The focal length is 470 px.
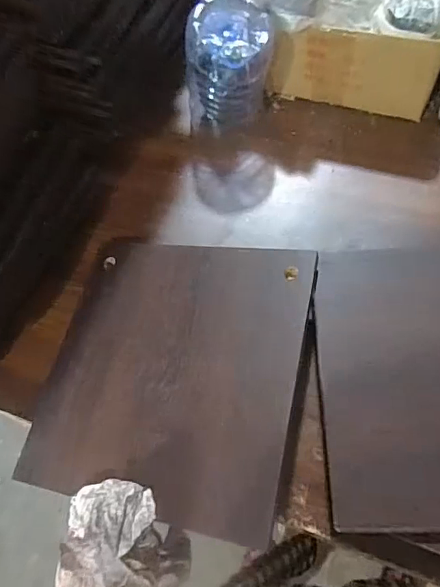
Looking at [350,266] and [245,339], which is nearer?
[245,339]

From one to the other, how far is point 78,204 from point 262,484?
39.5 cm

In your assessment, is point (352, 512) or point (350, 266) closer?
point (352, 512)

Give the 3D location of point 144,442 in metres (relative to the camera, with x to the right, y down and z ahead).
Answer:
(-0.072, 0.142, 0.448)

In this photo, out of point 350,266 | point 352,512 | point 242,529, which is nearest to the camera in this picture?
point 242,529

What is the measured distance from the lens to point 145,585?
1.251 feet

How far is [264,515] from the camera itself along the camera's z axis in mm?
395

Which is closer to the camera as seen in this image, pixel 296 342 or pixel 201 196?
pixel 296 342

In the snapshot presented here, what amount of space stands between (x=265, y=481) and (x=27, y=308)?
1.073 feet

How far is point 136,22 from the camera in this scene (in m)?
0.612

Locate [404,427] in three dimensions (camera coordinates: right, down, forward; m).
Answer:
(0.179, 0.130, 0.456)

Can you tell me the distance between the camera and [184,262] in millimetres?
537

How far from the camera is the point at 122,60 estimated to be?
61.1 cm

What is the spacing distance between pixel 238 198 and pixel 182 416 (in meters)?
0.294

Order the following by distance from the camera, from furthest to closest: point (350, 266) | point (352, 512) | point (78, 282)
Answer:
point (78, 282)
point (350, 266)
point (352, 512)

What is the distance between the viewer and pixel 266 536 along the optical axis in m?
0.391

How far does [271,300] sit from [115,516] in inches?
9.51

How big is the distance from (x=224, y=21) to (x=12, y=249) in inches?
13.87

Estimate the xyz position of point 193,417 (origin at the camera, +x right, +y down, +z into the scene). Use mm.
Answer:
(-25, 116, 443)

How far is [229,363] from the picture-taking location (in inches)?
17.95

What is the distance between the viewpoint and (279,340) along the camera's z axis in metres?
0.454

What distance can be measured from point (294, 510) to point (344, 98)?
51.0 cm

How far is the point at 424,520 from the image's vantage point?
16.42 inches
